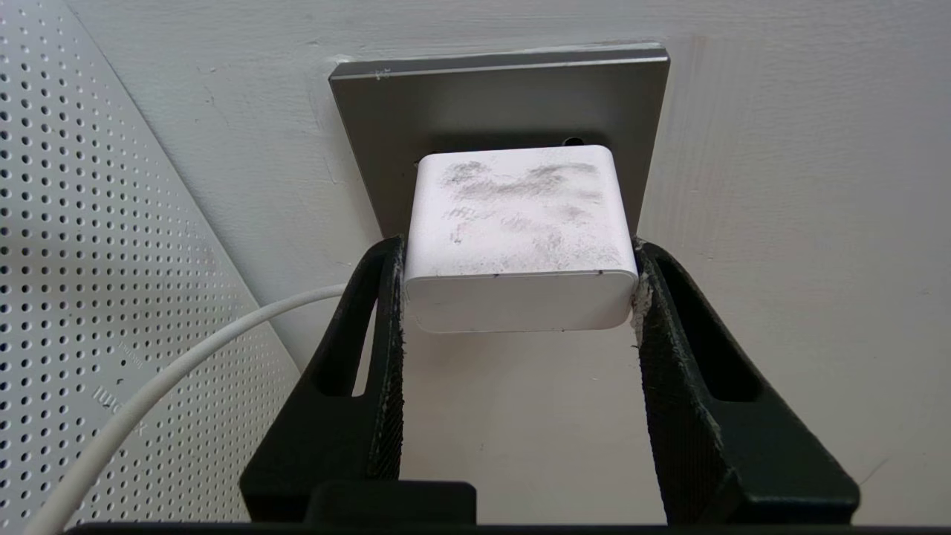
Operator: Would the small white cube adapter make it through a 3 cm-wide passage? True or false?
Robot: false
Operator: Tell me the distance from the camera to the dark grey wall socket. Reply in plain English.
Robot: From where the picture was taken, the dark grey wall socket is about 12.7 cm away.
